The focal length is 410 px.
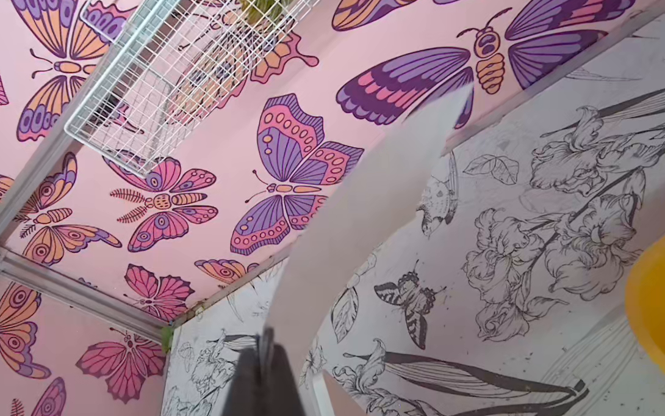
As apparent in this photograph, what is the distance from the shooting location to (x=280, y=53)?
0.494 metres

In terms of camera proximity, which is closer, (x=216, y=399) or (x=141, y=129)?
(x=141, y=129)

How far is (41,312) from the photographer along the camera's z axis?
0.734 metres

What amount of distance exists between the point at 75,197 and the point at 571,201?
0.679 metres

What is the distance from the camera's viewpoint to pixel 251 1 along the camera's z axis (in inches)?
12.12

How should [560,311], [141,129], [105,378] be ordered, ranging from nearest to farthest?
[560,311] → [141,129] → [105,378]

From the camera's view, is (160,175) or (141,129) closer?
(141,129)

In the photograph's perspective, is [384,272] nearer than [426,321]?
No

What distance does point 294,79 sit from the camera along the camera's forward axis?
52.1 centimetres

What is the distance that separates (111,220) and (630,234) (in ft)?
2.264

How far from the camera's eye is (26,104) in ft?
1.617

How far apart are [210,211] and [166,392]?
34.2 cm

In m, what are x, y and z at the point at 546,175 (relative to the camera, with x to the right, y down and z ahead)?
(0.221, -0.037, 0.486)

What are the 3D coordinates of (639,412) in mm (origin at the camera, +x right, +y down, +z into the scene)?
(216, 133, 372)

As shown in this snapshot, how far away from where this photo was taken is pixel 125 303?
2.792ft

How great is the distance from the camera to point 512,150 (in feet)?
1.724

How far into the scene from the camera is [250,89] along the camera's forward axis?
525 millimetres

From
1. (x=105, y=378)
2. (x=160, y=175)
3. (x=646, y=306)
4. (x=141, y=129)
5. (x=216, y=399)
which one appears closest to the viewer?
(x=646, y=306)

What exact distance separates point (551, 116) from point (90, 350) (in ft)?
2.795

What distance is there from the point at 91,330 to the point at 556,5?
36.12 inches

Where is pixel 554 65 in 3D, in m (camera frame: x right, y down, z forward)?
(0.271, -0.171, 0.551)

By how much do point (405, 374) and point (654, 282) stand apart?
24.7 centimetres

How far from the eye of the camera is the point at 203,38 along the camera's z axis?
0.466 meters
